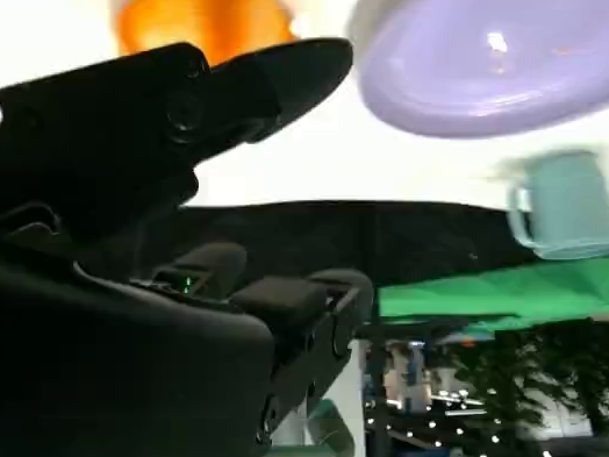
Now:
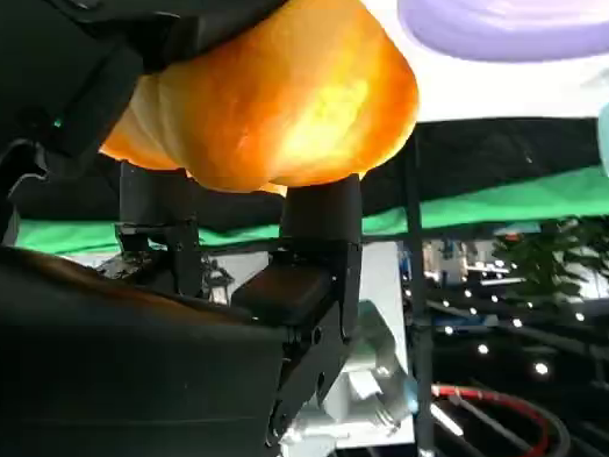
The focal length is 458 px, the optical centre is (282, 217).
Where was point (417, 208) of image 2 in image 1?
[377, 296]
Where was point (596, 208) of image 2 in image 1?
[534, 305]
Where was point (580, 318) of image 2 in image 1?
[547, 456]
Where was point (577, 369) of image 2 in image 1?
out of view
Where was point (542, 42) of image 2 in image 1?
[453, 123]
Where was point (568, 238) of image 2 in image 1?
[527, 363]
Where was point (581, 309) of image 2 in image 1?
[548, 448]
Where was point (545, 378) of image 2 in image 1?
out of view
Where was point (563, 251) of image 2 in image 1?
[522, 376]
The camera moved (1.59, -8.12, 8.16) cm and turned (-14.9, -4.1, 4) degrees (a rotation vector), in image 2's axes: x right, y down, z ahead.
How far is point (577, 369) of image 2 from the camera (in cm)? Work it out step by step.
Match in image 1: out of view, so can't triangulate
Estimated depth ≈ 476.7 cm
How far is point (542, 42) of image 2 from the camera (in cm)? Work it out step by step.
Match in image 1: (453, 123)
Lens distortion: small
Without the rotation = (453, 123) rotated by (14.9, 4.1, -4) degrees = (499, -32)
Shift in y = -32 - 42 = -74 px
Pixels from centre = -32 - 217 = -249 px
Depth = (focal length * move down - pixels from centre * move ahead) / shift = (458 * (-8.12) - (-249) * 8.16) / (-74) = (-3718.96 - (-2031.84)) / (-74) = -1687.12 / (-74) = 22.8 cm
